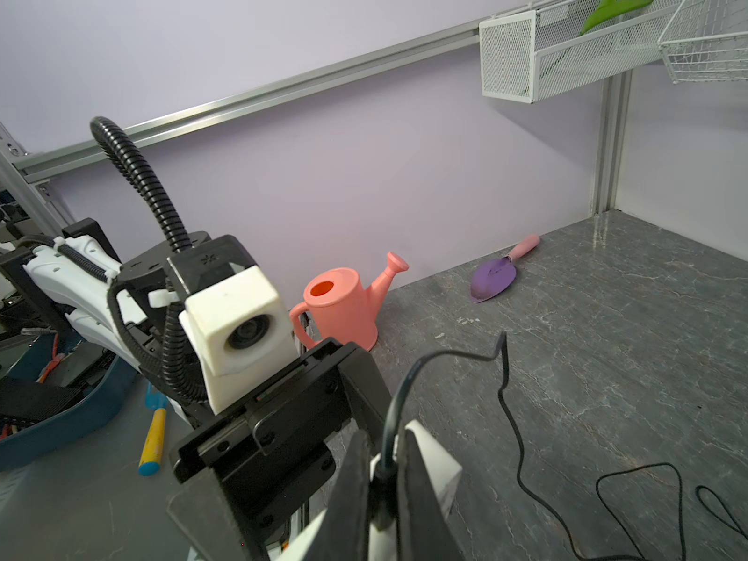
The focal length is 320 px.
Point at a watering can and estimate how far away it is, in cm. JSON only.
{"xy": [342, 305], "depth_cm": 48.6}
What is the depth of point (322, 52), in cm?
49.7
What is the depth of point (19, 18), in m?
0.413
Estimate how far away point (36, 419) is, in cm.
53.4
